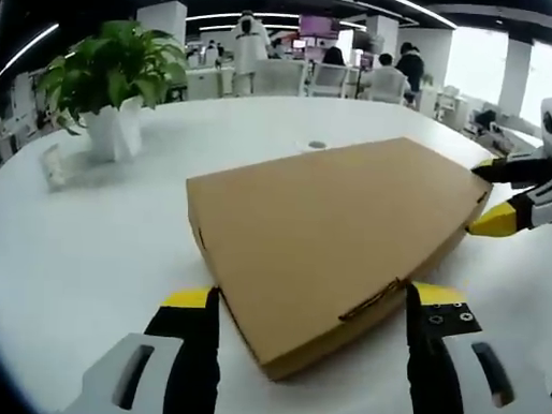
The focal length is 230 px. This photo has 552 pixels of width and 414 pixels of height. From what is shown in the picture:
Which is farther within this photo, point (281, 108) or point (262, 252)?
point (281, 108)

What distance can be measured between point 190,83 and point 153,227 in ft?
9.835

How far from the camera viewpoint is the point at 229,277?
10.8 cm

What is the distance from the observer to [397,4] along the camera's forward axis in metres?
3.268

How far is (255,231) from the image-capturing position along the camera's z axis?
133mm

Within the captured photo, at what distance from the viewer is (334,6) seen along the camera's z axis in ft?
14.262

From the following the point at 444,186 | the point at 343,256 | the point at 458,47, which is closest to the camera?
the point at 343,256

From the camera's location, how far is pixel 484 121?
267.4 cm

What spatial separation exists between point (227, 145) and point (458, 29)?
21.347ft

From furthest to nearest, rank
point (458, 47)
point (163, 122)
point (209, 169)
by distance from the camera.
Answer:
point (458, 47), point (163, 122), point (209, 169)

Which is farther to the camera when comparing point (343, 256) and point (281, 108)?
point (281, 108)

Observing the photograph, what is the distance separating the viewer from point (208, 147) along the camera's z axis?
1.511 feet

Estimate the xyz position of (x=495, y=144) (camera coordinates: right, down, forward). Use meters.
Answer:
(3.724, -1.019, 2.421)

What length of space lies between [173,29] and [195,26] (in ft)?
6.646

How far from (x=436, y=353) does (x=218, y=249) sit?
11.3 centimetres

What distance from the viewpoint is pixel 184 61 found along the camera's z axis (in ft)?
1.426

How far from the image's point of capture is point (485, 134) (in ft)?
8.527

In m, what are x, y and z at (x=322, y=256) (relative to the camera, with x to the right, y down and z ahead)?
(0.024, 0.027, 0.118)

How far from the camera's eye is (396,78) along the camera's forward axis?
2372 mm

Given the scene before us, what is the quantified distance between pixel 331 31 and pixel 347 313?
11.989 ft

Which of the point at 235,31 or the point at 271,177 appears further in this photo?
the point at 235,31

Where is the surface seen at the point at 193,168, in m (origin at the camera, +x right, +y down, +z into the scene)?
(-0.148, -0.065, 0.386)

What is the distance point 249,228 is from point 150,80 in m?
0.433
